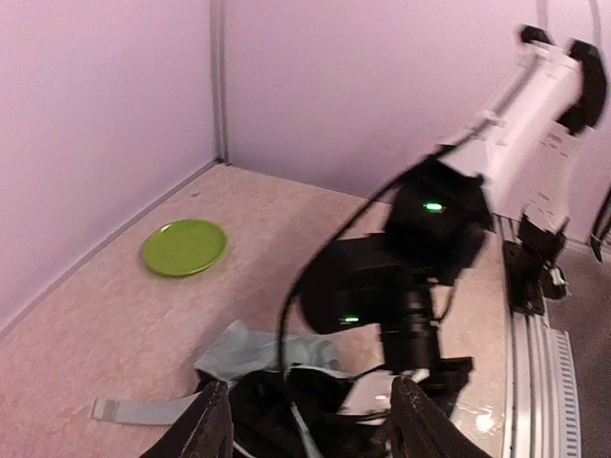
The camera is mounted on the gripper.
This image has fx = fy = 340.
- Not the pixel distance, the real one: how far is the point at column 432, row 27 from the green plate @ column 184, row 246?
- 0.642 m
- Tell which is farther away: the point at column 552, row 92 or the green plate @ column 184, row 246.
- the green plate @ column 184, row 246
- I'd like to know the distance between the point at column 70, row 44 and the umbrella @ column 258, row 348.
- 0.549 m
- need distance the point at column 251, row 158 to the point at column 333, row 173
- 0.237 m
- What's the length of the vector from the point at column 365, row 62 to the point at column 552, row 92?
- 0.507 m
